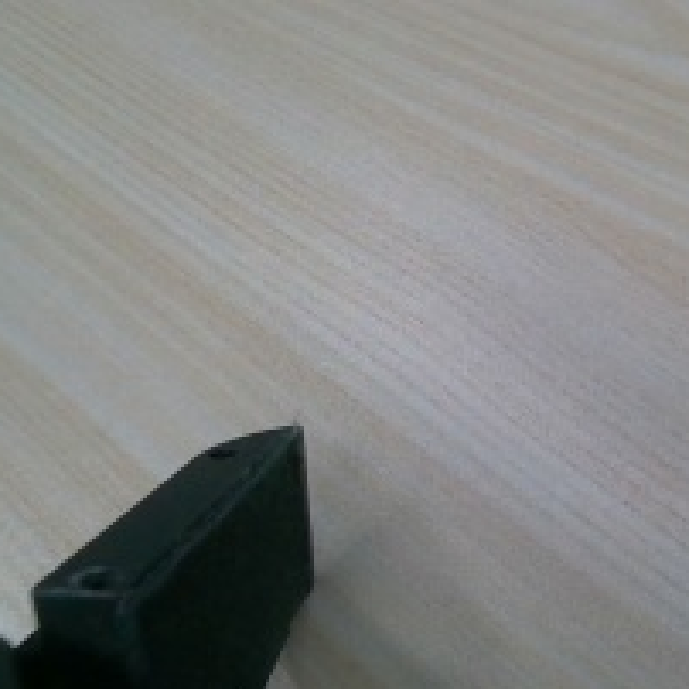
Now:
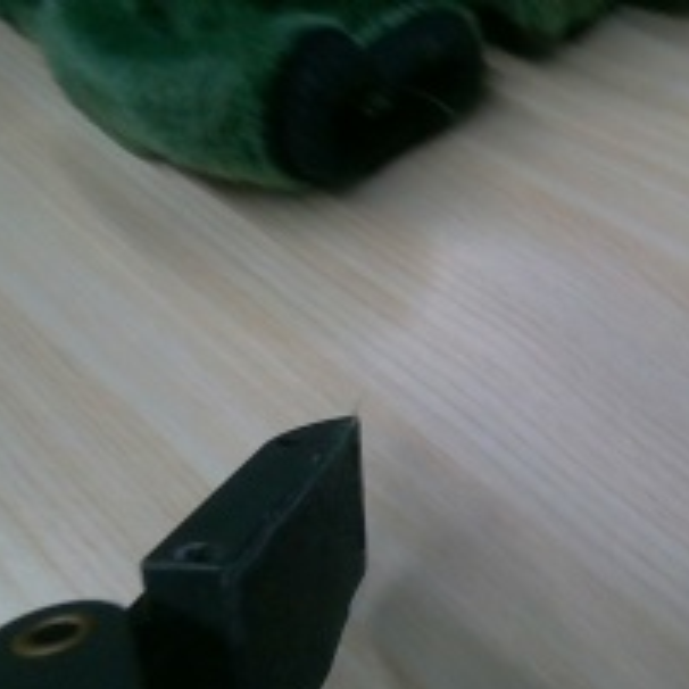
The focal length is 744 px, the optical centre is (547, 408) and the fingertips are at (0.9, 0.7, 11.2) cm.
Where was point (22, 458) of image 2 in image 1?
out of view
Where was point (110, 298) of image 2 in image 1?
[21, 261]
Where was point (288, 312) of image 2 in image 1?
[212, 274]
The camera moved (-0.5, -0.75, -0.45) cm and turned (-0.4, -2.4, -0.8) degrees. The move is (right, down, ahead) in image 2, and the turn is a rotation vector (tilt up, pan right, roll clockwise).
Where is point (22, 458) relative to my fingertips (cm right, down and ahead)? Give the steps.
Match in image 1: out of view, so can't triangulate
Estimated depth ≈ 12.1 cm
Right of the camera = (x − centre x) × depth ÷ focal length = (22 − 547) × 12.1 ÷ 744 = -8.5 cm
Down from the camera = (y − centre y) × depth ÷ focal length = (458 − 408) × 12.1 ÷ 744 = 0.8 cm
Offset = (right, down, depth) − fingertips = (-8.5, 0.8, 12.1) − (0.9, 0.7, 11.2) = (-9.4, 0.1, 0.9) cm
Would the fingertips close on that exact spot? no
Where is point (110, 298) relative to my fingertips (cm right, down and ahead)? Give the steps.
Match in image 1: (21, 261)
Lens distortion: small
Corrected for the turn = (21, 261) rotated by (0.4, 2.4, 0.8) degrees = (68, 253)
Disparity in y = 253 − 298 = -45 px
Pixels from centre = 253 − 408 = -155 px
Depth = (focal length × move down − pixels from centre × move ahead) ÷ disparity = (744 × (-0.75) − (-155) × (-0.45)) ÷ (-45) = (-558 − 69.75) ÷ (-45) = -627.75 ÷ (-45) = 13.9 cm
Right of the camera = (x − centre x) × depth ÷ focal length = (110 − 547) × 13.9 ÷ 744 = -8.2 cm
Down from the camera = (y − centre y) × depth ÷ focal length = (298 − 408) × 13.9 ÷ 744 = -2.1 cm
Offset = (right, down, depth) − fingertips = (-8.2, -2.1, 13.9) − (0.9, 0.7, 11.2) = (-9.1, -2.8, 2.7) cm
Would the fingertips close on that exact spot? no
